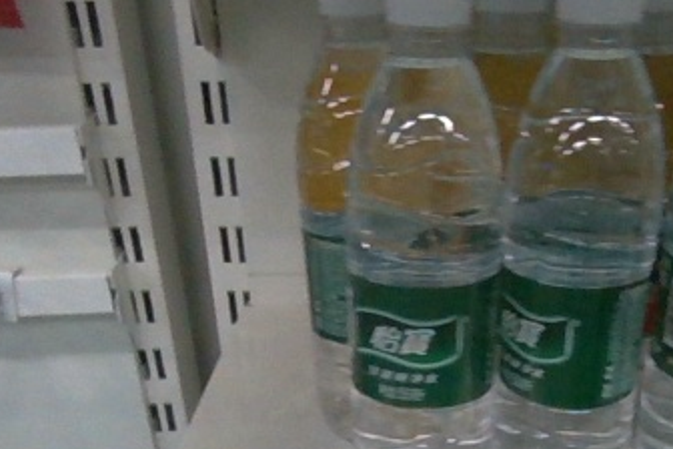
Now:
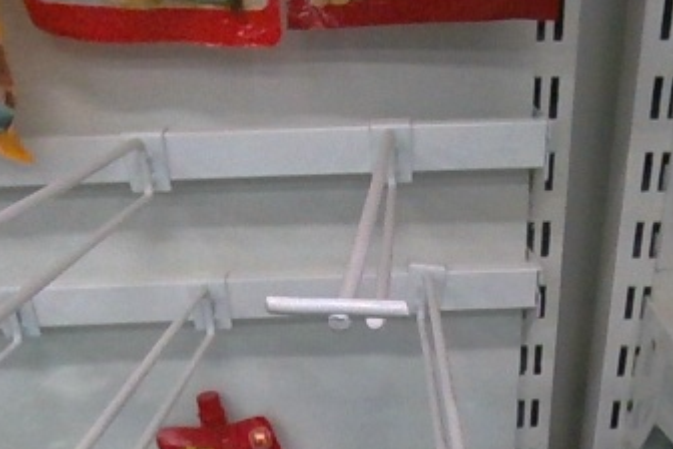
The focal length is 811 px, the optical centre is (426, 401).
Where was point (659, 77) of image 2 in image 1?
[205, 82]
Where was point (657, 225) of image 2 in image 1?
[240, 230]
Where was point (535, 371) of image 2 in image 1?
[160, 376]
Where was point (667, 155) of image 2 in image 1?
[232, 160]
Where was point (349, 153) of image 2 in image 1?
out of view
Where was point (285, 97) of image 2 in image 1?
out of view
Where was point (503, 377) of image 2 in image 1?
[123, 382]
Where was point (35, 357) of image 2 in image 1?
out of view
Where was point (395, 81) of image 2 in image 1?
out of view
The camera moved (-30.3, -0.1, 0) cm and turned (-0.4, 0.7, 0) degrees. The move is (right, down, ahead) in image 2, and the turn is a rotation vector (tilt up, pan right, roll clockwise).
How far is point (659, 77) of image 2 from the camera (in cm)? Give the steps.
Match in image 1: (205, 82)
Lens distortion: small
Without the rotation = (205, 82) rotated by (0.4, -0.7, 0) degrees = (194, 74)
Disparity in x = 194 - 659 = -465 px
Pixels from centre = 194 - 426 = -232 px
Depth = (focal length * move right - pixels from centre * move ahead) / disparity = (811 * (-30.3) - (-232) * 0) / (-465) = (-24573.3 - 0) / (-465) = -24573.3 / (-465) = 52.8 cm
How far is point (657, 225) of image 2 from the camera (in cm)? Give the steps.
Match in image 1: (240, 230)
Lens distortion: small
Without the rotation = (240, 230) rotated by (0.4, -0.7, 0) degrees = (229, 224)
Disparity in x = 229 - 657 = -428 px
Pixels from centre = 229 - 426 = -197 px
Depth = (focal length * move right - pixels from centre * move ahead) / disparity = (811 * (-30.3) - (-197) * 0) / (-428) = (-24573.3 - 0) / (-428) = -24573.3 / (-428) = 57.4 cm
